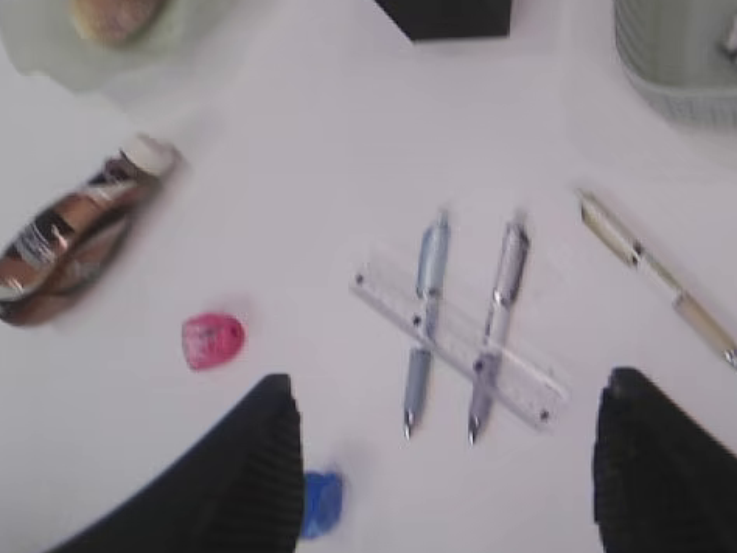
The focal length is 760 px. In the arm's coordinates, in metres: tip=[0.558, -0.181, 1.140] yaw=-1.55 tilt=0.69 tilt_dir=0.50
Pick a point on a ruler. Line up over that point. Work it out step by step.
Ruler: pixel (454, 344)
Going straight down, the gripper lands at: (644, 375)
Gap right in the image ~ -0.114 m
Gap up in the image ~ 0.020 m
Image right, in the arm's axes = (cos(yaw), sin(yaw)) = (cos(-1.55), sin(-1.55)) = (0.021, -1.000)
Image up, in the arm's axes = (-sin(yaw), cos(yaw)) = (1.000, 0.021)
Move = gap right * image right + gap up * image up = -0.114 * (0.021, -1.000) + 0.020 * (1.000, 0.021) = (0.018, 0.114) m
New position = tip + move = (0.558, -0.181) + (0.018, 0.114) = (0.576, -0.067) m
Distance to move = sqrt(0.018**2 + 0.114**2) = 0.115 m
Lined up before the move (within 0.02 m)? 0.115 >= 0.02, so no
